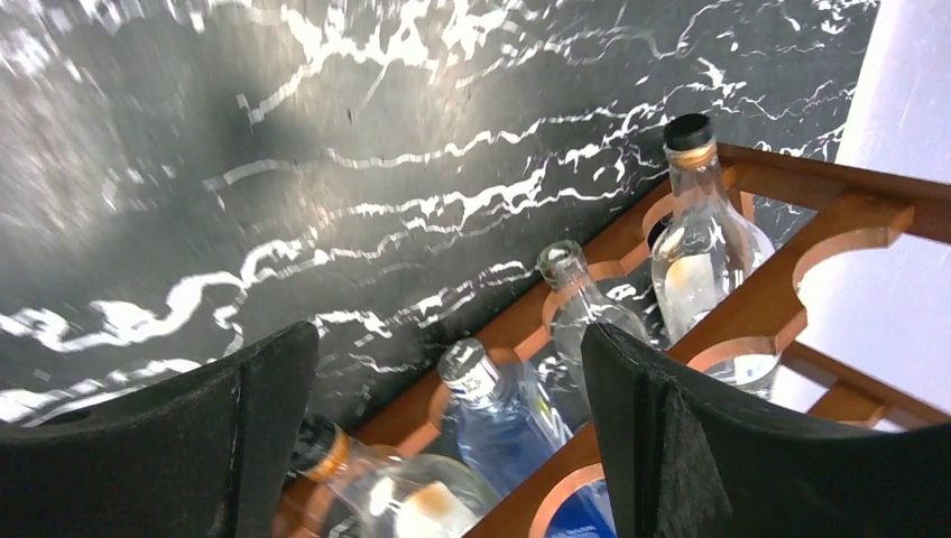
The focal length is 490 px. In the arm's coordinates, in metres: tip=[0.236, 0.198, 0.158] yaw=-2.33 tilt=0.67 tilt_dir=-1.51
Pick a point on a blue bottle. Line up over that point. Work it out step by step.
Blue bottle: at (505, 415)
Going straight down, the gripper lands at: (332, 216)
Gap right in the image ≈ 0.078 m
Gap up in the image ≈ -0.124 m
Image right, in the arm's axes = (cos(yaw), sin(yaw)) = (cos(-2.33), sin(-2.33)) = (-0.688, -0.725)
Image up, in the arm's axes = (-sin(yaw), cos(yaw)) = (0.725, -0.688)
Move = gap right * image right + gap up * image up = 0.078 * (-0.688, -0.725) + (-0.124) * (0.725, -0.688) = (-0.144, 0.029) m
Goal = tip + move = (0.236, 0.198) + (-0.144, 0.029) = (0.092, 0.227) m
Distance to move = sqrt((-0.144)^2 + 0.029^2) = 0.147 m
Lined up already (within 0.02 m)? 0.147 >= 0.02, so no
